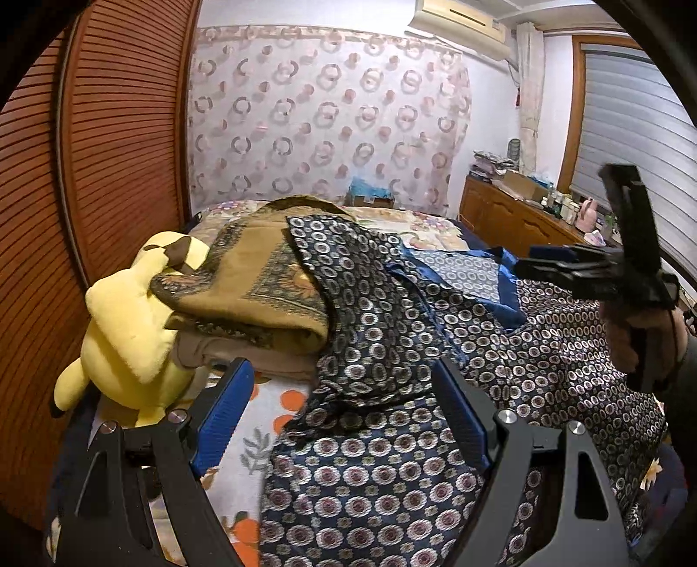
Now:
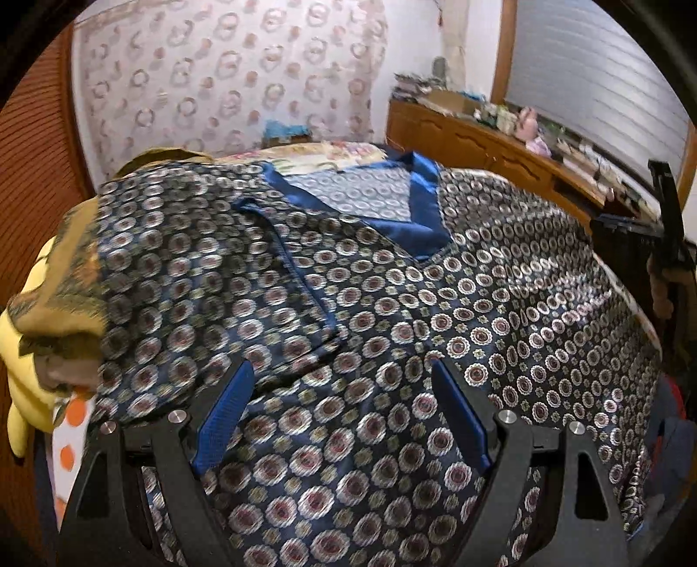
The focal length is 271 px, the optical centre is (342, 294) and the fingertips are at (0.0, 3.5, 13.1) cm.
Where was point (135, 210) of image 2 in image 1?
[329, 251]
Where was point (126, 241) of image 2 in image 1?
[333, 274]
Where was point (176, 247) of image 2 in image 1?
[361, 289]
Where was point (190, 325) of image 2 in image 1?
[383, 344]
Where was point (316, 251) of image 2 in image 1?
[445, 314]
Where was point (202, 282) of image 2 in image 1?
[384, 319]
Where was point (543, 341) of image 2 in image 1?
[577, 393]
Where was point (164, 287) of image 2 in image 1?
[357, 315]
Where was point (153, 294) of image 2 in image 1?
[352, 317]
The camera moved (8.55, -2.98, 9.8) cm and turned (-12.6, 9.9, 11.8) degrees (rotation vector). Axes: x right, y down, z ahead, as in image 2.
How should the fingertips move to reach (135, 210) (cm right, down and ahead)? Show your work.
Same point in image 1: (329, 251)
Lens distortion: too large to triangulate
Depth by eye ≈ 15.6 cm
Right of the camera ≈ -16.0 cm
Down from the camera ≈ -6.5 cm
From the fingertips = (right, down, depth) − fingertips = (-16.0, -6.5, 15.6) − (0.0, 3.5, 13.1) = (-16.0, -10.0, 2.5) cm
Between the fingers? no
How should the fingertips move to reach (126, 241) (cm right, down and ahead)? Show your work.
Same point in image 1: (333, 274)
Lens distortion: too large to triangulate
Depth by eye ≈ 13.9 cm
Right of the camera ≈ -14.8 cm
Down from the camera ≈ -3.6 cm
From the fingertips = (right, down, depth) − fingertips = (-14.8, -3.6, 13.9) − (0.0, 3.5, 13.1) = (-14.8, -7.1, 0.8) cm
Between the fingers? no
